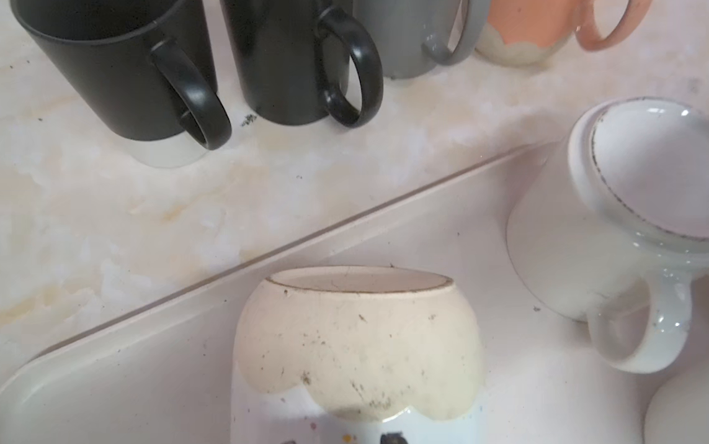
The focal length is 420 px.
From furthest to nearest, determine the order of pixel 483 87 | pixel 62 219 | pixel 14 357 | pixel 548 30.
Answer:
pixel 483 87 → pixel 548 30 → pixel 62 219 → pixel 14 357

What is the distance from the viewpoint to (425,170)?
0.28 m

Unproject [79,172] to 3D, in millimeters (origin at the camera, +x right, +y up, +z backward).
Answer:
(-183, 31, -270)

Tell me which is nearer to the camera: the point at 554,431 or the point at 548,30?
the point at 554,431

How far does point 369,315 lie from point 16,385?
0.20 m

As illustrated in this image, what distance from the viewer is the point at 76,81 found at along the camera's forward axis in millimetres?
204

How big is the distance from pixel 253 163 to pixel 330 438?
0.673ft

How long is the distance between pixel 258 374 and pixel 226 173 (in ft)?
0.59

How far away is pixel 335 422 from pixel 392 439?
0.02 metres

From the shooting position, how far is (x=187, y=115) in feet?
0.77

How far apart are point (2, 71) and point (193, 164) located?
0.582ft

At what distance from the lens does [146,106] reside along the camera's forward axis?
0.716 feet

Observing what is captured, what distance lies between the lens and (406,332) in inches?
4.45

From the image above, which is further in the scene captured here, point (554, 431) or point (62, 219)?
point (62, 219)

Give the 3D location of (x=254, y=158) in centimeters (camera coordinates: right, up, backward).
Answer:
(-6.8, 4.0, -28.1)

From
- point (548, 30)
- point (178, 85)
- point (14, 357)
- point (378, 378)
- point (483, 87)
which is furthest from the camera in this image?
point (483, 87)

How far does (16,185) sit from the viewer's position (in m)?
0.26

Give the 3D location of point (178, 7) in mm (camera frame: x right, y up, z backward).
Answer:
(-83, 94, -194)

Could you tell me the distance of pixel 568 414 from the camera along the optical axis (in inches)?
8.46

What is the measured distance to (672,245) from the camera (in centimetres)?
17.0

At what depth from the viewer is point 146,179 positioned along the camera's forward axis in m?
0.27

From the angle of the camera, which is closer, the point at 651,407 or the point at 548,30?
the point at 651,407

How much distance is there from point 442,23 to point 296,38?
0.10 meters
